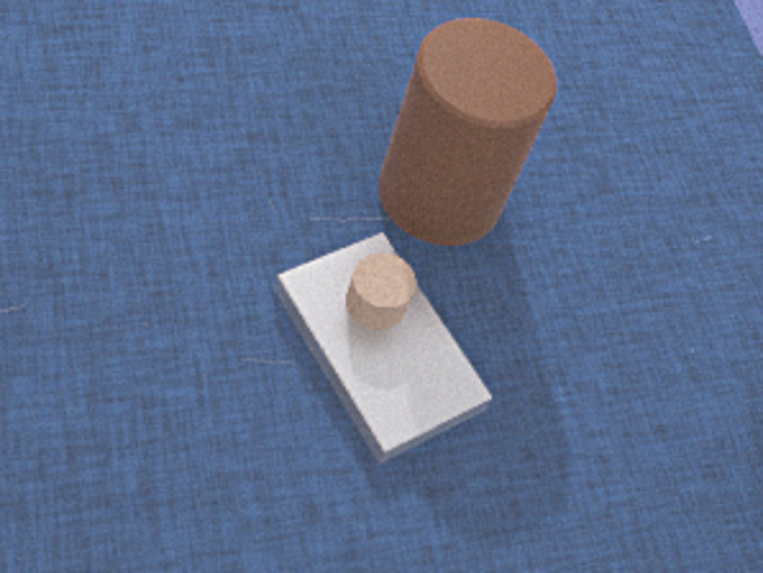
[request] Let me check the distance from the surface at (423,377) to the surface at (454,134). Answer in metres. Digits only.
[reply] 0.068
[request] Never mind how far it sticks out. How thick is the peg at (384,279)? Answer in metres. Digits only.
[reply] 0.018
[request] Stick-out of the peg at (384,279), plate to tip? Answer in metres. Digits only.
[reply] 0.012
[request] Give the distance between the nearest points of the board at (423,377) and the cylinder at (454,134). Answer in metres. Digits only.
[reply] 0.010
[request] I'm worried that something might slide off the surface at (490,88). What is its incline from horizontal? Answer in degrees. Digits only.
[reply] 0
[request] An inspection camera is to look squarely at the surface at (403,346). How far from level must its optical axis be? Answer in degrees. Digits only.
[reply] 90
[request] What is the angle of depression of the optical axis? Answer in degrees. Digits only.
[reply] 57
